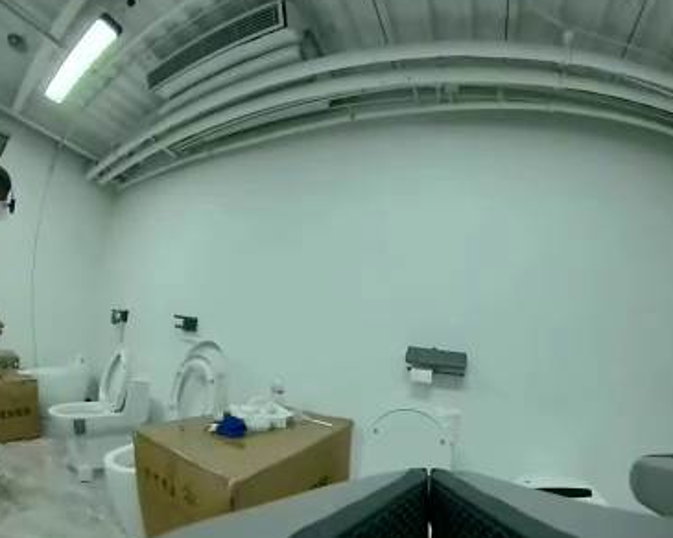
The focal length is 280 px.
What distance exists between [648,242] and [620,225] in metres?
0.186

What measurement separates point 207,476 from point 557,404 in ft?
4.707

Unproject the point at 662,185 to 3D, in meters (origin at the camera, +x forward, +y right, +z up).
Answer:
(0.919, 1.777, 0.635)

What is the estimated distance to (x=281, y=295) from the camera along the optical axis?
173.8 cm

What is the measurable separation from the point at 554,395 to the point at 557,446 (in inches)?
10.40

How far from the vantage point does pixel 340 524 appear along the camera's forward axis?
57mm

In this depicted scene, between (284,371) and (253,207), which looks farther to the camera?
(253,207)

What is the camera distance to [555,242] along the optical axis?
3.719 feet

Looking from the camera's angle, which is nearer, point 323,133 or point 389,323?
point 389,323

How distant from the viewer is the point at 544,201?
1.216 metres

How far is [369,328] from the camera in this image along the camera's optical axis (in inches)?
56.26

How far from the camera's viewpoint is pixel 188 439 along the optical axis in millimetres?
908

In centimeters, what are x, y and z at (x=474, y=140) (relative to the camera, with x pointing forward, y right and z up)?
(150.0, 76.5, 80.2)

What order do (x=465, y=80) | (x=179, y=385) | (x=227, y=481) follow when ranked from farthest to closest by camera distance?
(x=179, y=385), (x=465, y=80), (x=227, y=481)

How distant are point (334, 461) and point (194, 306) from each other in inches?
60.47

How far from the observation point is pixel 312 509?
0.068m

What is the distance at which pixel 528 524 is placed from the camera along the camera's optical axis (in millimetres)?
40

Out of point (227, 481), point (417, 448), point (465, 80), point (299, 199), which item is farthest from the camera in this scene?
point (299, 199)

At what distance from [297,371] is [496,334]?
1.103m

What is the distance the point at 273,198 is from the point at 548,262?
1.755m

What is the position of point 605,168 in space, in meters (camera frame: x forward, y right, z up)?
(1.109, 1.442, 0.678)

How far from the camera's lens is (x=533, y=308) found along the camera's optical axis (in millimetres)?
1094

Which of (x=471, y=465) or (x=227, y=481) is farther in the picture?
(x=471, y=465)
